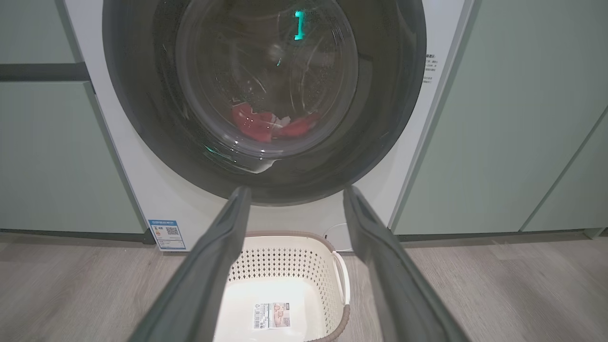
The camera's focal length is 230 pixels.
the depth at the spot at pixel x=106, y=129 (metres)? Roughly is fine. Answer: Around 0.45 m.
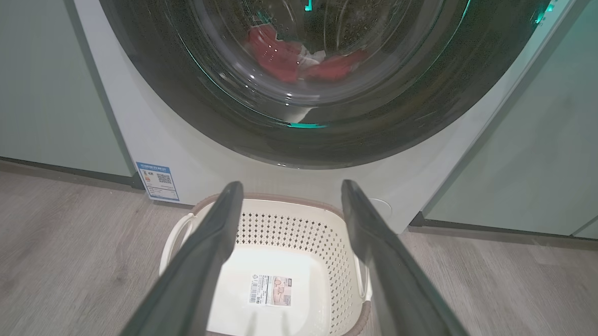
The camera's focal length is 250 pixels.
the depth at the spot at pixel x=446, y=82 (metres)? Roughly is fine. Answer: Around 0.32 m.
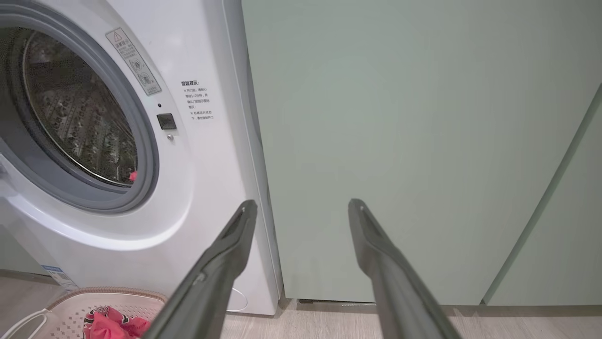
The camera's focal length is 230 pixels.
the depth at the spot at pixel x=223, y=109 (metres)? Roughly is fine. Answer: Around 0.29 m.
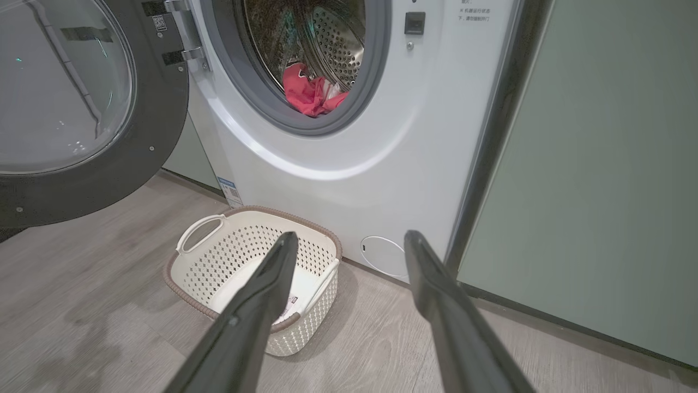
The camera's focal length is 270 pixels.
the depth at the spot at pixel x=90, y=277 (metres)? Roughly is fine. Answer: Around 0.68 m.
